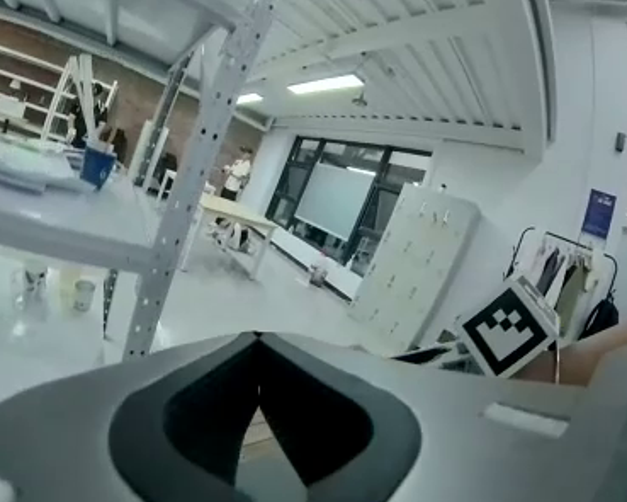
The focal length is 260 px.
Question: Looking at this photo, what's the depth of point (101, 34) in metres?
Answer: 0.44 m.

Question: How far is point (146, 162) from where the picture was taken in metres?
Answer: 0.73 m.

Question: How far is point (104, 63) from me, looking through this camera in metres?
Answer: 3.01 m.

